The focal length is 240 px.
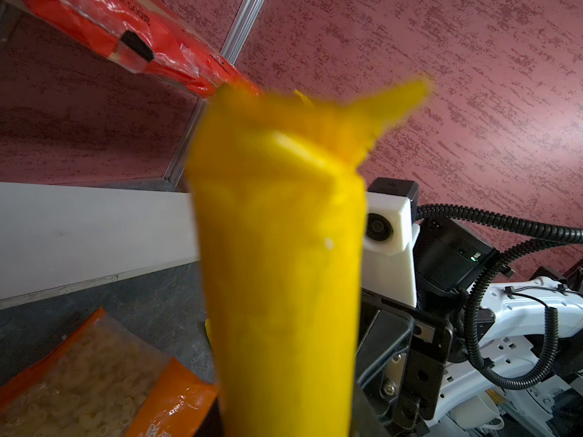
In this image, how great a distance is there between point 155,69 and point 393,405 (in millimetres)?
204

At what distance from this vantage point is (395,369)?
156 mm

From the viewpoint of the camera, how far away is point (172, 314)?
438 mm

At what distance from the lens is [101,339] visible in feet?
1.020

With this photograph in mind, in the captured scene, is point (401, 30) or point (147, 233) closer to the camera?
point (147, 233)

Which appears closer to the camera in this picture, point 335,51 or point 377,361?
point 377,361

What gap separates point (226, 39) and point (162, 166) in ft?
1.300

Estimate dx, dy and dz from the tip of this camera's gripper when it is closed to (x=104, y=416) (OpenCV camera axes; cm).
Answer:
(-19.7, 14.6, 16.5)

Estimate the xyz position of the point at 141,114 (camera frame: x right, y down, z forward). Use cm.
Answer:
(-36.4, -23.4, 59.0)

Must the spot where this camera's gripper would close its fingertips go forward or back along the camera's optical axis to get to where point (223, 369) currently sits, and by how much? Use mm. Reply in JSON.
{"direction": "back", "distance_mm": 36}

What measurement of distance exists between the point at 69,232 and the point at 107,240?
0.156ft

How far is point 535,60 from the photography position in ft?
1.755

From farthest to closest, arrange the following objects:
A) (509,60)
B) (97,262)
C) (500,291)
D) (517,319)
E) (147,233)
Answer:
(509,60), (147,233), (97,262), (500,291), (517,319)

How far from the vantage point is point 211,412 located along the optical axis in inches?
2.40

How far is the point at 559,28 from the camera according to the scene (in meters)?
0.515

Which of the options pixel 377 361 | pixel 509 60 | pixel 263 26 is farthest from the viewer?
pixel 263 26

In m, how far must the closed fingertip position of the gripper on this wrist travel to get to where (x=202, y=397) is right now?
0.032

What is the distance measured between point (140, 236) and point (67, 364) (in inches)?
8.17

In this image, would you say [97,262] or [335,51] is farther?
[335,51]

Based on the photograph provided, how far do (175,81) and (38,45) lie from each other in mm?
384

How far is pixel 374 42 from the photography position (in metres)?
0.609

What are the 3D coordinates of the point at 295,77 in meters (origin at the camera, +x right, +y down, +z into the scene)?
(0.010, -0.363, 0.672)

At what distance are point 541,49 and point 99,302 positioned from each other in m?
0.966

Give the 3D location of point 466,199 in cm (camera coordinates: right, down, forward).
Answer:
(43.7, -4.6, 61.7)

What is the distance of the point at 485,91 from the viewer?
1.864 feet

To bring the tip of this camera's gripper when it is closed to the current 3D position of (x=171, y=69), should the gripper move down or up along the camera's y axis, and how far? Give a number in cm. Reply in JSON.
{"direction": "up", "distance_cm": 14.4}

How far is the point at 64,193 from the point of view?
1.348 ft
